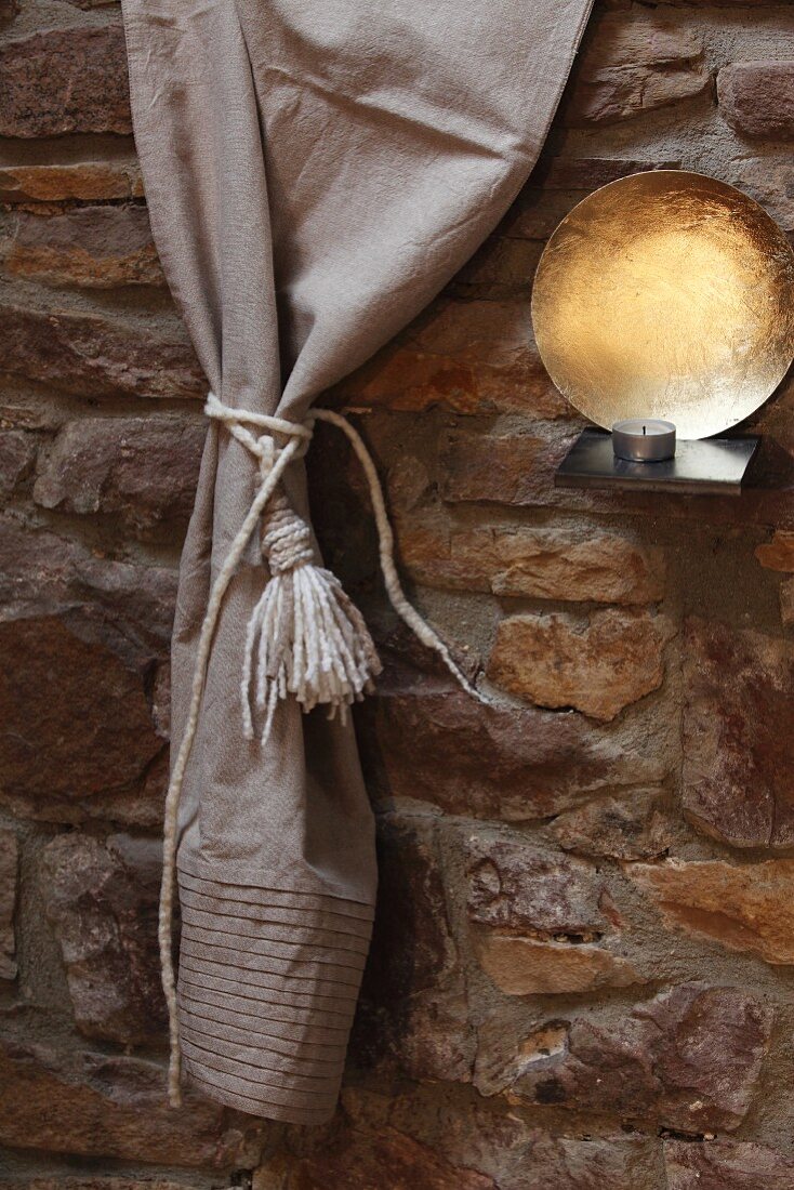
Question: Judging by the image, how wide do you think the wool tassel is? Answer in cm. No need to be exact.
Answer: ~7 centimeters

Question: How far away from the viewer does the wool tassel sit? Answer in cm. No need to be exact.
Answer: ~122 centimeters

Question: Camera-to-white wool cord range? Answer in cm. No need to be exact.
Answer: ~122 centimeters

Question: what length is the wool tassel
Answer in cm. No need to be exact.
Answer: ~13 centimeters

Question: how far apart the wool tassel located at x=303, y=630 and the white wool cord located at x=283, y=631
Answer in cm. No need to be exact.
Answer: ~1 centimeter

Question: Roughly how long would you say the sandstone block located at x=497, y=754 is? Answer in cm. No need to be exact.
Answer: ~20 centimeters

